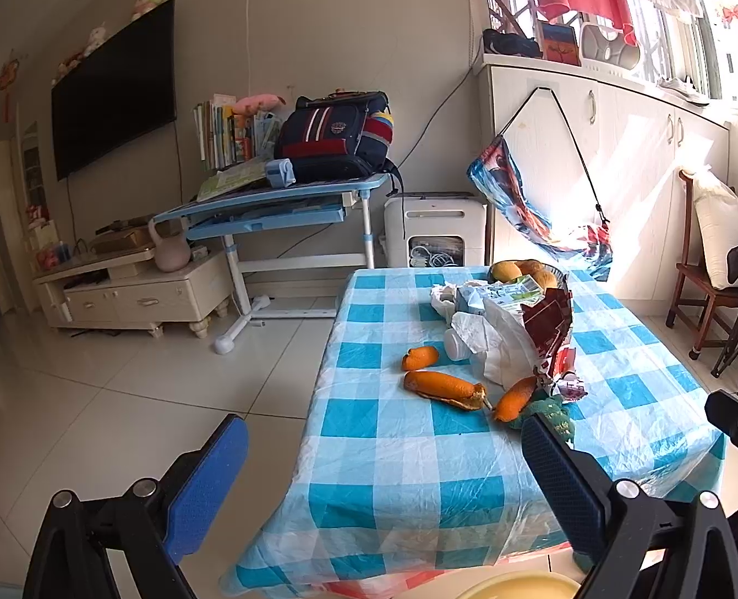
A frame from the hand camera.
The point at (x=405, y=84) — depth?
1147 millimeters

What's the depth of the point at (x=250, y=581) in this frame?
258 millimeters

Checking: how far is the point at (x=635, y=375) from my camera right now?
322 millimeters

